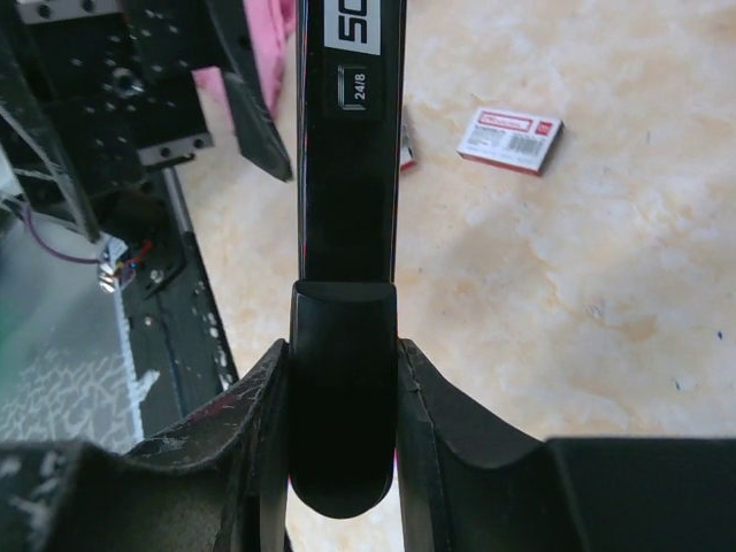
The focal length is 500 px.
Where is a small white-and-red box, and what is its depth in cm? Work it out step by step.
Pixel: (510, 140)
Edges: (503, 167), (516, 113)
Size in pixels = sqrt((516 - 503)^2 + (167 - 113)^2) = 56 px
Physical size: about 4.2 cm
Depth = focal length * physical size / size in pixels = 500 * 4.2 / 56 = 37.5 cm
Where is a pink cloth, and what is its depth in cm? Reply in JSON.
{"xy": [275, 31], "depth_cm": 57.2}
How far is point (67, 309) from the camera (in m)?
0.639
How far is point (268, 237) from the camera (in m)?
0.482
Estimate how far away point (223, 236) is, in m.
0.521
